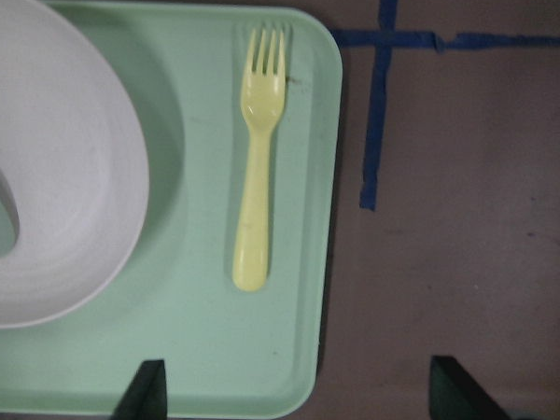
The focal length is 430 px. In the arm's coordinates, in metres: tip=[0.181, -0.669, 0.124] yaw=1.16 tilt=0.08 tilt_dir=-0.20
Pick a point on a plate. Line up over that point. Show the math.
Plate: at (59, 125)
Spot straight below the gripper: (279, 267)
Error right in the picture ≈ -0.127 m
Error up in the picture ≈ 0.094 m
Picture right, in the arm's axes = (cos(yaw), sin(yaw)) = (cos(1.16), sin(1.16)) = (0.399, 0.917)
Picture up, in the arm's axes = (-sin(yaw), cos(yaw)) = (-0.917, 0.399)
Move = error right × picture right + error up × picture up = -0.127 × (0.399, 0.917) + 0.094 × (-0.917, 0.399) = (-0.137, -0.079) m
New position = tip + move = (0.181, -0.669) + (-0.137, -0.079) = (0.044, -0.748) m
Distance to move = √((-0.137)² + (-0.079)²) = 0.158 m
Lined up already (within 0.02 m)? 0.158 ≥ 0.02, so no
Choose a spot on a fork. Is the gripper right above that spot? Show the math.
Fork: at (264, 76)
Spot straight below the gripper: (279, 267)
Error right in the picture ≈ -0.007 m
Error up in the picture ≈ 0.119 m
Picture right, in the arm's axes = (cos(yaw), sin(yaw)) = (cos(1.16), sin(1.16)) = (0.399, 0.917)
Picture up, in the arm's axes = (-sin(yaw), cos(yaw)) = (-0.917, 0.399)
Move = error right × picture right + error up × picture up = -0.007 × (0.399, 0.917) + 0.119 × (-0.917, 0.399) = (-0.112, 0.041) m
New position = tip + move = (0.181, -0.669) + (-0.112, 0.041) = (0.069, -0.628) m
Distance to move = √((-0.112)² + 0.041²) = 0.119 m
Lined up (within 0.02 m)? 0.119 ≥ 0.02, so no
